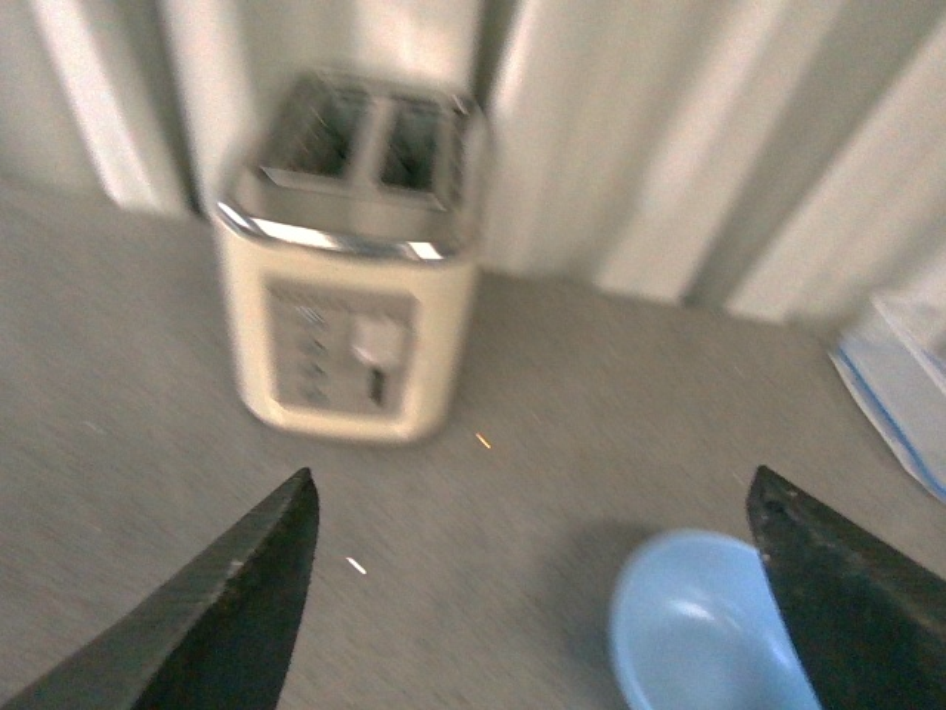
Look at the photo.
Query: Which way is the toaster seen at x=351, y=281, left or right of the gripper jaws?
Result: left
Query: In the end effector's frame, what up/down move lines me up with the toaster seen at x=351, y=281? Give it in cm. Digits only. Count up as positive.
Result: -6.8
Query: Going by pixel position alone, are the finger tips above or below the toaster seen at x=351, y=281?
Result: below
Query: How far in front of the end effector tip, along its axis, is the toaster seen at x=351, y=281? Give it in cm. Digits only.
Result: 26.0
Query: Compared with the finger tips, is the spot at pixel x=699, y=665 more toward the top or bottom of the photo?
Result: bottom
